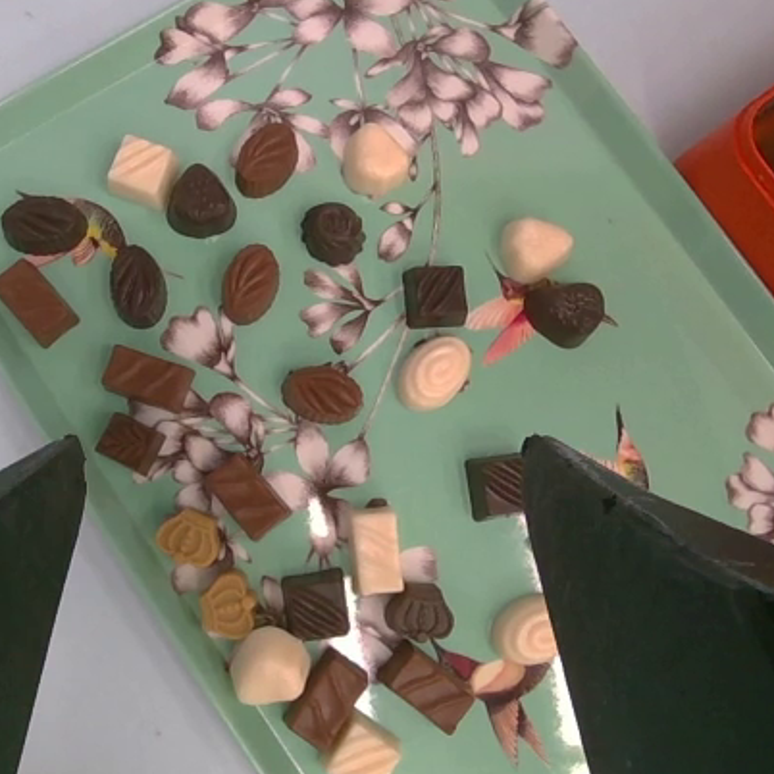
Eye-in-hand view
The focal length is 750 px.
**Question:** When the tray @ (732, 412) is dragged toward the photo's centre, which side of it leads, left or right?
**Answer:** left

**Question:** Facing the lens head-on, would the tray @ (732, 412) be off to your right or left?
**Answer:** left

